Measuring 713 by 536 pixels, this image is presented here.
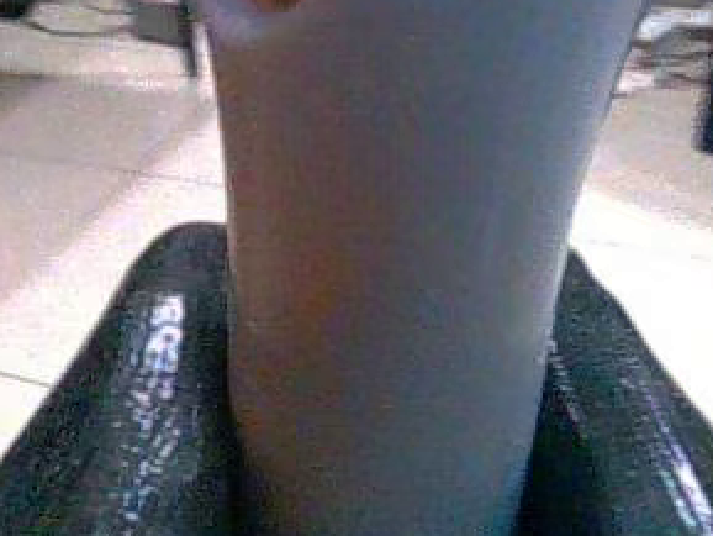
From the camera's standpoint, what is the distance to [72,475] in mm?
60

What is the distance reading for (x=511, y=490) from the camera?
6.7cm

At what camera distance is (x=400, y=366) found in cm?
5.8

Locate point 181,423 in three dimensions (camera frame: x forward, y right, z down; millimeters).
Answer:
(63, -11, 10)

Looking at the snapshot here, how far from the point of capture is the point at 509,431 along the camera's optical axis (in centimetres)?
6.4

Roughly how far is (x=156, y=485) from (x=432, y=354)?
0.057 feet

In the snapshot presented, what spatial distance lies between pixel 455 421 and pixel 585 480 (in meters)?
0.011

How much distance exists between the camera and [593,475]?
0.216 ft

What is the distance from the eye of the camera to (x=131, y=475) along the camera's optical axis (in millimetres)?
59

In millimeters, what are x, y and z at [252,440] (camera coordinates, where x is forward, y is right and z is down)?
(65, -7, 11)

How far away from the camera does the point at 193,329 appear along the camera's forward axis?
69 millimetres

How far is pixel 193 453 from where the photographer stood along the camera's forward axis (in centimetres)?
6.1

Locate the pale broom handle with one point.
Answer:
(442, 72)

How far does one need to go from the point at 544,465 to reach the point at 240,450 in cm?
2.0
